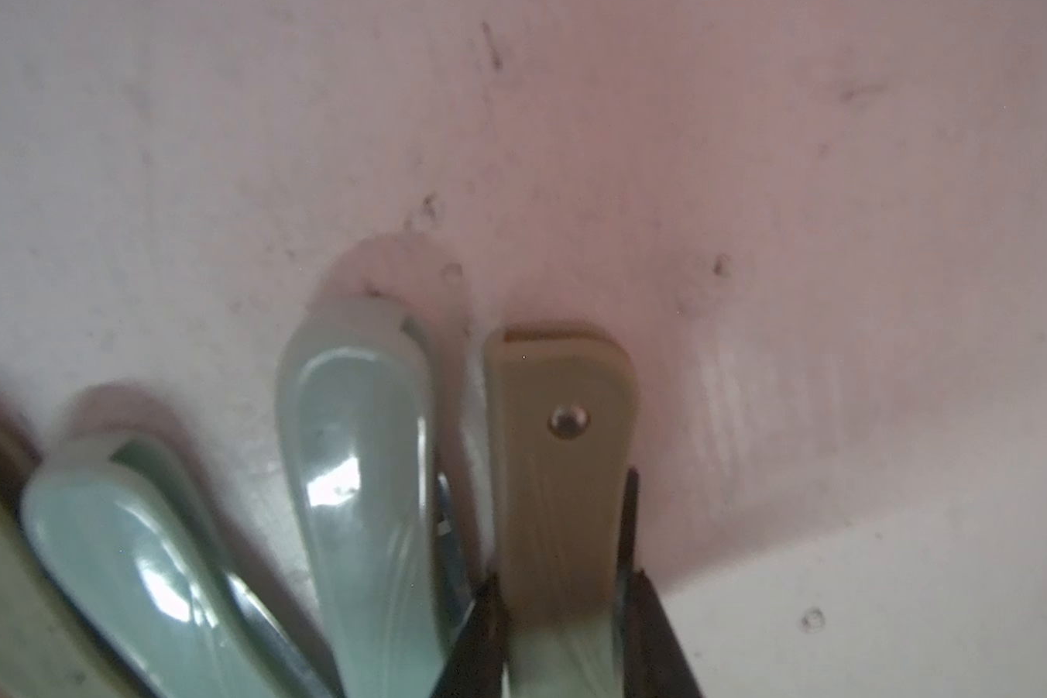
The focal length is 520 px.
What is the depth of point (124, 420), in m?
0.081
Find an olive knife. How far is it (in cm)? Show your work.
Location: (562, 442)
Endpoints: (495, 554), (621, 547)
Size in pixels = sqrt((621 - 495)**2 + (554 - 547)**2) = 126 px
True size ~ 1.9 cm
Depth = focal length * true size / size in pixels = 520 * 1.9 / 126 = 7.8 cm
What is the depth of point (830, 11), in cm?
6.4
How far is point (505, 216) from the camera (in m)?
0.071
